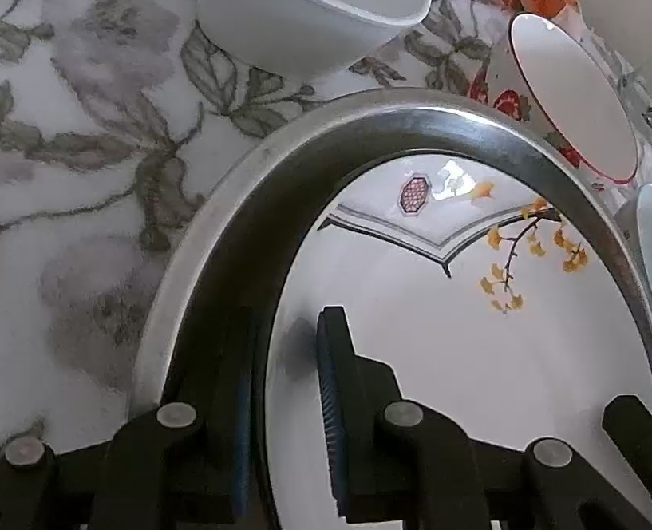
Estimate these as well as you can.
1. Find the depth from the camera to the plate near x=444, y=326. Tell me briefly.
172 mm, roughly.
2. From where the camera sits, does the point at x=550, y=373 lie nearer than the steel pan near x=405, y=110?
Nope
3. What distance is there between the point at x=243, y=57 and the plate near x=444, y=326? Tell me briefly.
Just about 146 mm.
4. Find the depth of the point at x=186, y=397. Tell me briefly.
89 mm, roughly.
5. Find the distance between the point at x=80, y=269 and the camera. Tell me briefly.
Around 152 mm.
